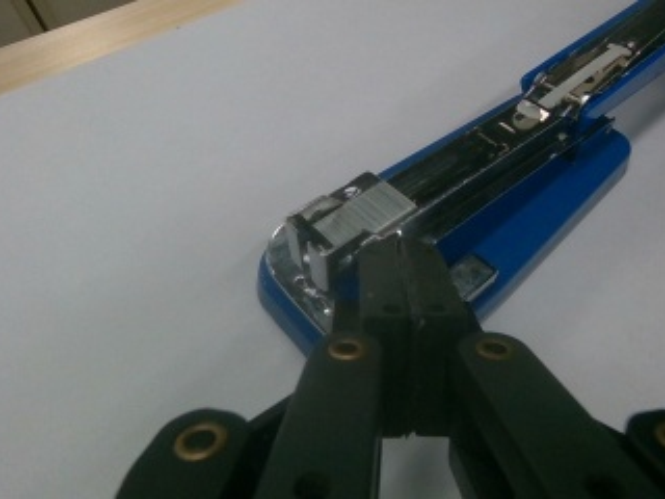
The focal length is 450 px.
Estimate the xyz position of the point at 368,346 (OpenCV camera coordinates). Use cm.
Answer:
(0.6, 1.5, 7.0)

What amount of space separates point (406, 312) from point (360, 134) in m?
0.120

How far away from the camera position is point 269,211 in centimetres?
15.8

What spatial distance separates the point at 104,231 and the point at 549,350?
146 millimetres

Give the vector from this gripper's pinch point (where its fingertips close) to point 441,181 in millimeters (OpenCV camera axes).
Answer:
(14, -26, 6)

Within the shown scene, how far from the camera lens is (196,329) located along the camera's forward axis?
0.432ft

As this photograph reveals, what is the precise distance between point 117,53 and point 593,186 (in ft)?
0.736

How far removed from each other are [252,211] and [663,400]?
0.133 m

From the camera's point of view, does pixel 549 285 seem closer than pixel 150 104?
Yes

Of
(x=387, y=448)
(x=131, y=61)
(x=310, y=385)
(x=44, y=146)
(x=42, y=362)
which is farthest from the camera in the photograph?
(x=131, y=61)

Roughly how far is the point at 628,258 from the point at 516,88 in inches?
3.69

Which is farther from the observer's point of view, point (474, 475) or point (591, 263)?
point (591, 263)

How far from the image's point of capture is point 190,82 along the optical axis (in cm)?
21.0

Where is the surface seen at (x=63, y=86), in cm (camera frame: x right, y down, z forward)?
(-12.4, -7.6, 21.3)

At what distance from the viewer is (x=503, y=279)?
0.124 m

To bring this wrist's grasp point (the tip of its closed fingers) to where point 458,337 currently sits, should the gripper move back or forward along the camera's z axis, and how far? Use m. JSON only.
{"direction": "back", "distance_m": 0.039}

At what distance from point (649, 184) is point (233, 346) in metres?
0.151

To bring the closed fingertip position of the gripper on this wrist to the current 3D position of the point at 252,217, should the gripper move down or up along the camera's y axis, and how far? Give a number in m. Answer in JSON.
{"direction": "up", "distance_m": 0.019}

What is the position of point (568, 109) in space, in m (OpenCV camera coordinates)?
(0.072, -0.043, 0.134)

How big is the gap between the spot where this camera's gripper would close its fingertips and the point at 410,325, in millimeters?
40

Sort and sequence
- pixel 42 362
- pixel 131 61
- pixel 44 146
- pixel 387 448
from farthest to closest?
pixel 131 61 → pixel 44 146 → pixel 42 362 → pixel 387 448

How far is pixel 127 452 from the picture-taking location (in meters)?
0.112

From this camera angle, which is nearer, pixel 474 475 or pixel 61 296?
pixel 474 475

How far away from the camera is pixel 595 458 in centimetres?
4.9

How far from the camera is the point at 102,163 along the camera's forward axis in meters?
0.179

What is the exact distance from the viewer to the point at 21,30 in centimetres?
111.3

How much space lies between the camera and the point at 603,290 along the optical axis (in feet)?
0.427
